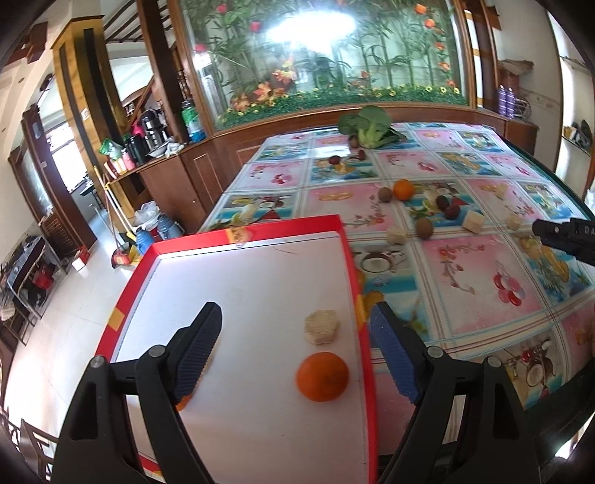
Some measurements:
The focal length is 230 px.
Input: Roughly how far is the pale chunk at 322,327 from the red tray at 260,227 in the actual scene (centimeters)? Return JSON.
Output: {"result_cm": 14.2}
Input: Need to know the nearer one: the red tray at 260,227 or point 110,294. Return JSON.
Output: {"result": "red tray at 260,227"}
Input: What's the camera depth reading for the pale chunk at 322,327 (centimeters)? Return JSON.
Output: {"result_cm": 15.6}
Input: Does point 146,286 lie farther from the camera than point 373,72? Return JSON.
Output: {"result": false}
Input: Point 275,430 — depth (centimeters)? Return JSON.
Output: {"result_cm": 11.7}
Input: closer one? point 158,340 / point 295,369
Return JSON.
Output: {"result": "point 295,369"}
